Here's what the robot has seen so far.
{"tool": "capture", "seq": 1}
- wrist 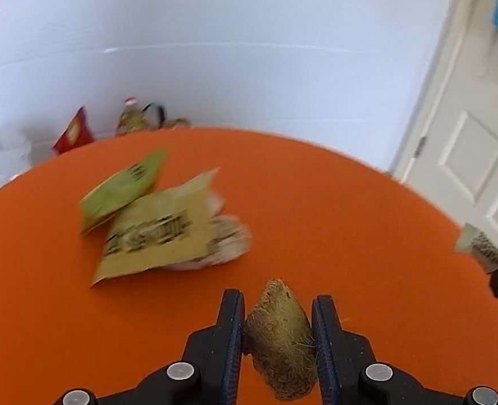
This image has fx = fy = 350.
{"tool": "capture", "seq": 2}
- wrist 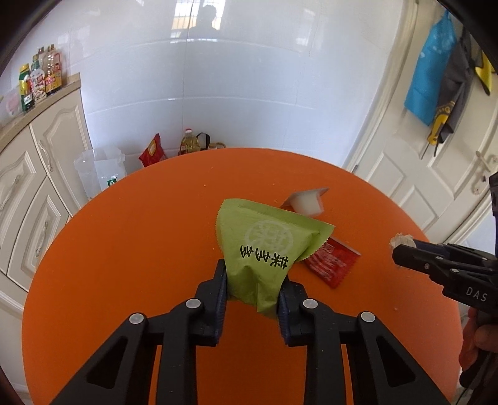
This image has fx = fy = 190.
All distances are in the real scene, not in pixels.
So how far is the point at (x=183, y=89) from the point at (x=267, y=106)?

0.352 m

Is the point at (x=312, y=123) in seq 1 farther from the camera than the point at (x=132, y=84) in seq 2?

yes

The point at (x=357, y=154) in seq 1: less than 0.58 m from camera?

no

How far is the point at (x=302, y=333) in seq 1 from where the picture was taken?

0.105 m

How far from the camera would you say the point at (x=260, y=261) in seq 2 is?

0.093 m

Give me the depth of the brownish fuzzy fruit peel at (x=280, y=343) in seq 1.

0.101 m

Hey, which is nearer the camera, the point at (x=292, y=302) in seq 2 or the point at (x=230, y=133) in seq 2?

the point at (x=292, y=302) in seq 2

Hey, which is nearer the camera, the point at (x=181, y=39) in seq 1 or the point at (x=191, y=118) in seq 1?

the point at (x=181, y=39) in seq 1

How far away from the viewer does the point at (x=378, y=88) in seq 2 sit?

0.658 m

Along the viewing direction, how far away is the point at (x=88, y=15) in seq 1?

0.770 m

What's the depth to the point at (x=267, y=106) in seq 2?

0.730 m

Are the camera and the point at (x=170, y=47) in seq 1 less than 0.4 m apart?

no

